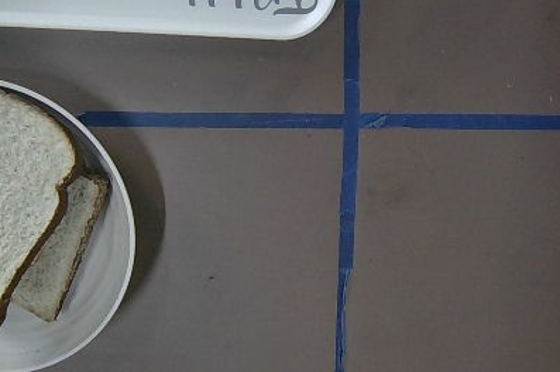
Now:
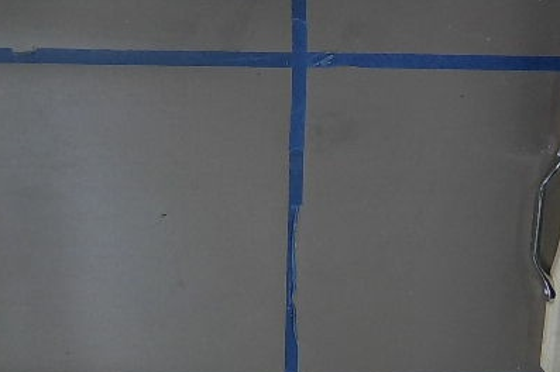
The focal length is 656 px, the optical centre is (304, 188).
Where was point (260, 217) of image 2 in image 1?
[309, 281]
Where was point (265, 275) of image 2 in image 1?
[314, 340]
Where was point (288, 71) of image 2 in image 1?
[339, 132]
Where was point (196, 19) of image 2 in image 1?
[245, 80]
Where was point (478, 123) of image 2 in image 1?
[539, 185]
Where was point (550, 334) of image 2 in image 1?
out of view
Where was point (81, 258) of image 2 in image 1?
[127, 321]
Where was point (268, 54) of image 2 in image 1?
[319, 115]
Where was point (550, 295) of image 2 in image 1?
out of view
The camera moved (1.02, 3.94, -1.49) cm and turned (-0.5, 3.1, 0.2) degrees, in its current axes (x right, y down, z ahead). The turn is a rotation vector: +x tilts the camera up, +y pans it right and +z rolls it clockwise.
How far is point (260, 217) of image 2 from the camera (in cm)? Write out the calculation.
Same point in image 1: (309, 281)
Lens distortion: small
Corrected for the turn = (309, 281) rotated by (0.5, -3.1, -0.2) degrees = (274, 275)
Parallax in y = 275 - 217 = 58 px
Pixels from centre = 275 - 188 = 87 px
Depth = (focal length * move down - pixels from centre * move ahead) / parallax = (656 * 3.94 - 87 * (-1.49)) / 58 = (2584.64 - (-129.63)) / 58 = 2714.27 / 58 = 46.8 cm
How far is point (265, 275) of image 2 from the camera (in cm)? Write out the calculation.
Same point in image 1: (314, 340)
Lens distortion: small
Corrected for the turn = (314, 340) rotated by (0.5, -3.1, -0.2) degrees = (279, 334)
Parallax in y = 334 - 275 = 59 px
Pixels from centre = 334 - 188 = 146 px
Depth = (focal length * move down - pixels from centre * move ahead) / parallax = (656 * 3.94 - 146 * (-1.49)) / 59 = (2584.64 - (-217.54)) / 59 = 2802.18 / 59 = 47.5 cm
